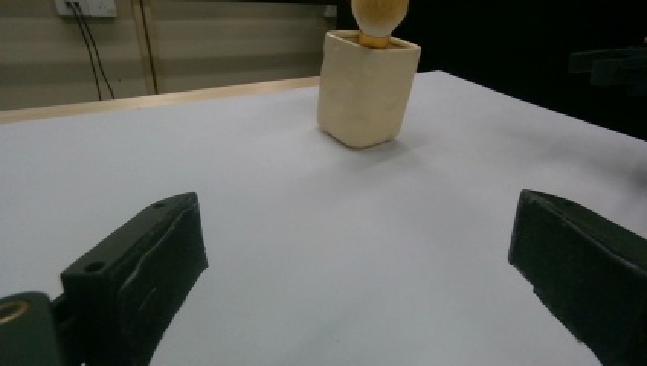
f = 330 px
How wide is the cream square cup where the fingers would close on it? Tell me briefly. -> Around 96 millimetres across.
